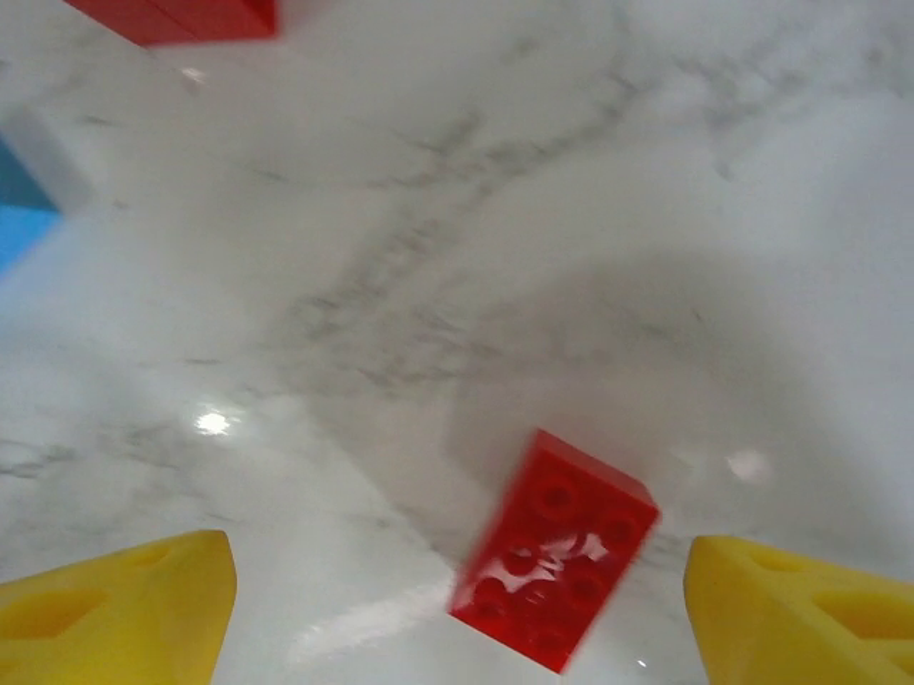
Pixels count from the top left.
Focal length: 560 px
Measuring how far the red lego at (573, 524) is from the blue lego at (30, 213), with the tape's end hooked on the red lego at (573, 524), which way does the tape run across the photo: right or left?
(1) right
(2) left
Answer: (2)
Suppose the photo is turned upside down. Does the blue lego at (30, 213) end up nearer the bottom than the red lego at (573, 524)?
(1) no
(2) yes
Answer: (2)
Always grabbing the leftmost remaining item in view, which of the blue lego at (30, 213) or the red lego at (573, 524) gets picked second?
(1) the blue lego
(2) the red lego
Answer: (2)
